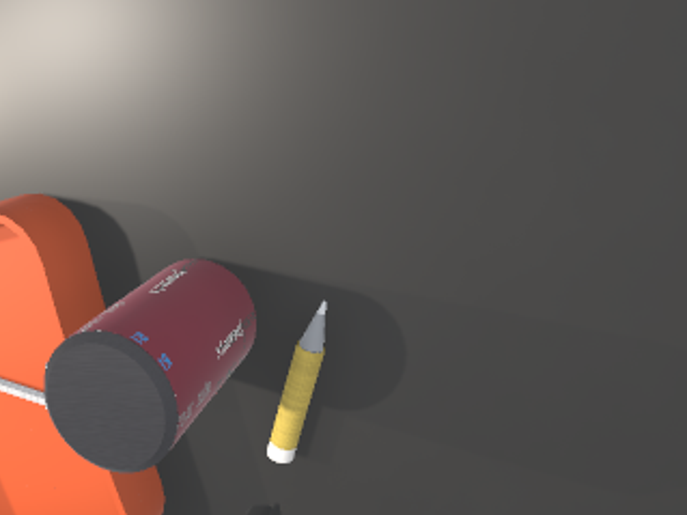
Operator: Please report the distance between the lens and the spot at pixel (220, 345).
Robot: 38.1 cm
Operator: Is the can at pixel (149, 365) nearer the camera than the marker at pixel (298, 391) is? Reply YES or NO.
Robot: YES
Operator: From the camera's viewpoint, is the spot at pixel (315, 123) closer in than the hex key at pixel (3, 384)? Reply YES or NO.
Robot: YES
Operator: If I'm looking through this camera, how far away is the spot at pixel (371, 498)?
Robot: 45.4 cm
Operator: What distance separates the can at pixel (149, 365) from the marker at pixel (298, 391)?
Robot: 12.3 cm
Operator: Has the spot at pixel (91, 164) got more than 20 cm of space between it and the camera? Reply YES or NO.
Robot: YES
